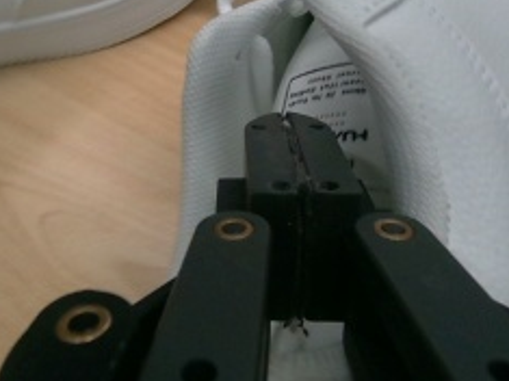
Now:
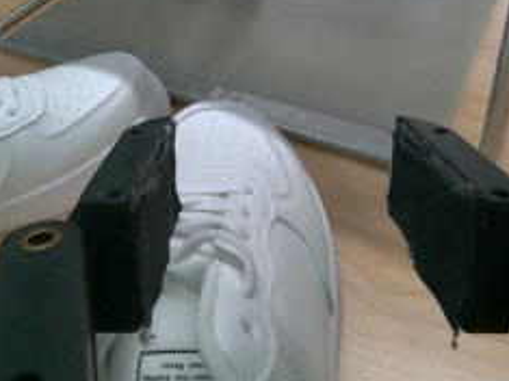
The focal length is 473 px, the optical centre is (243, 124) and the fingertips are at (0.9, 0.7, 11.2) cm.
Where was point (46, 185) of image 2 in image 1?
[81, 8]
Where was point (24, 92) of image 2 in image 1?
out of view
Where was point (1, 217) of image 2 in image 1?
[22, 39]
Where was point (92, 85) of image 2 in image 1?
out of view
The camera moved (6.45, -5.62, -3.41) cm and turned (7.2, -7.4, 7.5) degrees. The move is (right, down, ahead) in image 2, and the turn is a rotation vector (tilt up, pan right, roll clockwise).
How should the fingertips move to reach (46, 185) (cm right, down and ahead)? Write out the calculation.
In image 1: (81, 8)
Lens distortion: small
Without the rotation = (81, 8) rotated by (-7.2, 7.4, -7.5) degrees = (140, 89)
Disparity in y = 89 − 185 = -96 px
Pixels from centre = 89 − 124 = -35 px
Depth = (focal length × move down − pixels from centre × move ahead) ÷ disparity = (473 × (-5.62) − (-35) × (-3.41)) ÷ (-96) = (-2658.26 − 119.35) ÷ (-96) = -2777.61 ÷ (-96) = 28.9 cm
Right of the camera = (x − centre x) × depth ÷ focal length = (46 − 243) × 28.9 ÷ 473 = -12.0 cm
Down from the camera = (y − centre y) × depth ÷ focal length = (185 − 124) × 28.9 ÷ 473 = 3.7 cm
From the fingertips = (right, down, depth) − fingertips = (-12.0, 3.7, 28.9) − (0.9, 0.7, 11.2) = (-12.9, 3.0, 17.7) cm
Between the fingers? no
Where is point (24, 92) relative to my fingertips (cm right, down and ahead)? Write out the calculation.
In image 1: out of view, so can't triangulate
Estimated depth ≈ 29.0 cm
Right of the camera = (x − centre x) × depth ÷ focal length = (24 − 243) × 29.0 ÷ 473 = -13.4 cm
Down from the camera = (y − centre y) × depth ÷ focal length = (92 − 124) × 29.0 ÷ 473 = -2.0 cm
From the fingertips = (right, down, depth) − fingertips = (-13.4, -2.0, 29.0) − (0.9, 0.7, 11.2) = (-14.3, -2.7, 17.8) cm
Between the fingers? no
